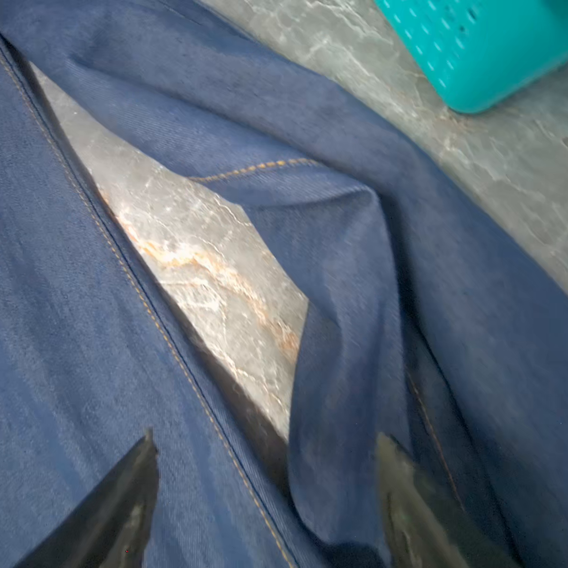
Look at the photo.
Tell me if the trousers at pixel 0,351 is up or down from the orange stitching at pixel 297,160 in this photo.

down

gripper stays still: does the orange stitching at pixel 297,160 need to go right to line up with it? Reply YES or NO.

NO

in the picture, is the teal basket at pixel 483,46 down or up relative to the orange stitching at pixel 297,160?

up

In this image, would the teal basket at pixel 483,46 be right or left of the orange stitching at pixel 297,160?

right

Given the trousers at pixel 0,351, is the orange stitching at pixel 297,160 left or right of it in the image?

right

